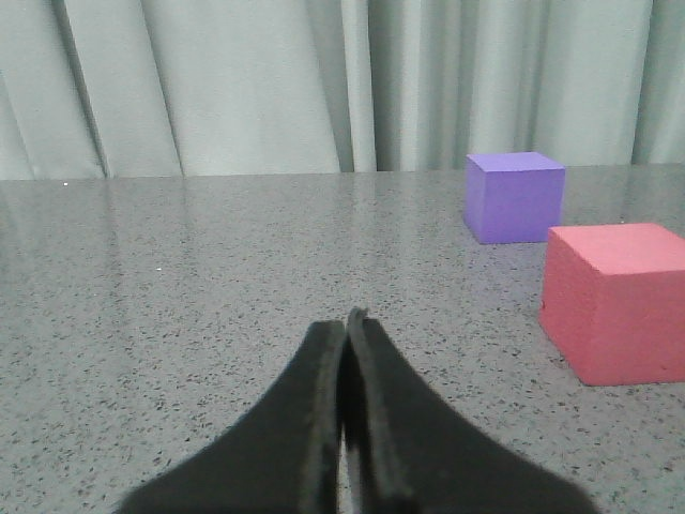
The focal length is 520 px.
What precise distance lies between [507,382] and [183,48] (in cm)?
52.9

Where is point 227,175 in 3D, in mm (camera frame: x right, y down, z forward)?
(-143, -72, 647)

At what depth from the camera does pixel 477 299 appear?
1.091 feet

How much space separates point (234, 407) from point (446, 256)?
20.8 cm

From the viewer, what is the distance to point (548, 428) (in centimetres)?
22.5

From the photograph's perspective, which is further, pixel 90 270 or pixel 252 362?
pixel 90 270

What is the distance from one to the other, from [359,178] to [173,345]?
14.32 inches

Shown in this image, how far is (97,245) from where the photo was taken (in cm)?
44.1

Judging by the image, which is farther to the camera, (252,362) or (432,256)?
(432,256)

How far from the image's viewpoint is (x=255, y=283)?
36.5cm

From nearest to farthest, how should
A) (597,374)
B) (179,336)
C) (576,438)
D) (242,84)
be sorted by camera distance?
(576,438) → (597,374) → (179,336) → (242,84)

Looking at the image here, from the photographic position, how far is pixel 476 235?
42.6 centimetres

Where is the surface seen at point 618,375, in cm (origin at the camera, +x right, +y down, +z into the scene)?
(12.8, 6.6, 24.6)

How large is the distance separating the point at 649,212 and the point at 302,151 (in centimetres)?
37.2

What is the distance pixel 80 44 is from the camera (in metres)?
0.585

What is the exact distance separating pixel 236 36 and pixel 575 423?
531 millimetres

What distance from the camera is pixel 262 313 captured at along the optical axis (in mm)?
326

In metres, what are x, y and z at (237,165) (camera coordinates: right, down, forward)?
(-0.132, -0.084, 0.650)

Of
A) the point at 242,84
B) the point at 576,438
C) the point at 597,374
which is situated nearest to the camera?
the point at 576,438

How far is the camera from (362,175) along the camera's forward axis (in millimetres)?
627

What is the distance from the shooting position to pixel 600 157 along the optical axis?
63.7 cm

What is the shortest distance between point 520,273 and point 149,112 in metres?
0.464
